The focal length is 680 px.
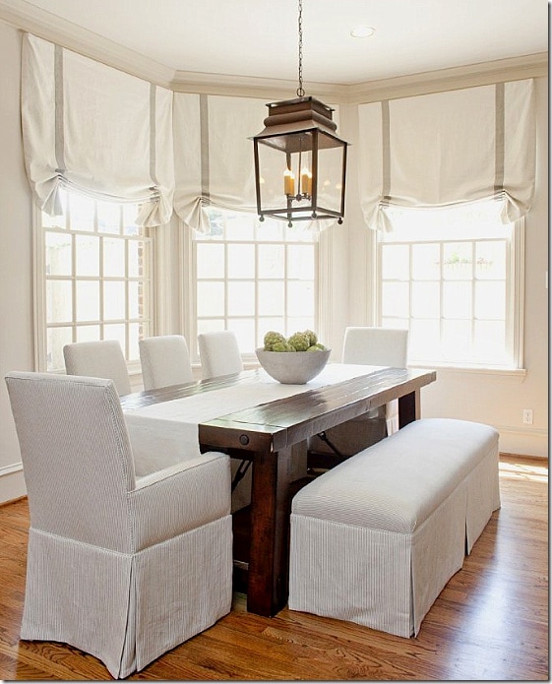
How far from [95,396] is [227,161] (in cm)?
368

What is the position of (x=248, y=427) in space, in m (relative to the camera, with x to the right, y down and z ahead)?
(-0.10, 0.32, 2.55)

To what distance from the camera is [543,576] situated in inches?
116

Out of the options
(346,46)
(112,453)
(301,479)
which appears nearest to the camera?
(112,453)

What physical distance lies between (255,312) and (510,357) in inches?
80.8

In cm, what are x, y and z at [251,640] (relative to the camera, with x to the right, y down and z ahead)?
(-9, 106, 241)

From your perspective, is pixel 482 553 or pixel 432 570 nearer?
pixel 432 570

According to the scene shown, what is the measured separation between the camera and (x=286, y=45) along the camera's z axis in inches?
186

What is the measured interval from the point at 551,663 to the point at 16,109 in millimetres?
3928

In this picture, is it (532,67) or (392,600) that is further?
(532,67)

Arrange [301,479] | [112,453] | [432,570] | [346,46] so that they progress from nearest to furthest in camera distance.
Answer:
[112,453] < [432,570] < [301,479] < [346,46]

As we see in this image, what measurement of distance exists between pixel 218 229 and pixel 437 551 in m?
3.52

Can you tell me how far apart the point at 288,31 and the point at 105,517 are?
3.54 metres

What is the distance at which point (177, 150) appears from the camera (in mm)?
5293

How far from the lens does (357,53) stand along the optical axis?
192 inches

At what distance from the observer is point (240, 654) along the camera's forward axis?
231cm

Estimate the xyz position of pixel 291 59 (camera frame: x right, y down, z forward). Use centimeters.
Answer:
(12, -208, 501)

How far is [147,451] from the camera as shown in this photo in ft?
9.05

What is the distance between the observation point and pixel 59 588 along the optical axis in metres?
2.33

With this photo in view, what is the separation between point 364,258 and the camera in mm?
5684

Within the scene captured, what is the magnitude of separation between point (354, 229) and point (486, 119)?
4.34 feet

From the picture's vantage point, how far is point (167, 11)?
4137mm

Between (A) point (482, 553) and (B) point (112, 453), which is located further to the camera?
(A) point (482, 553)
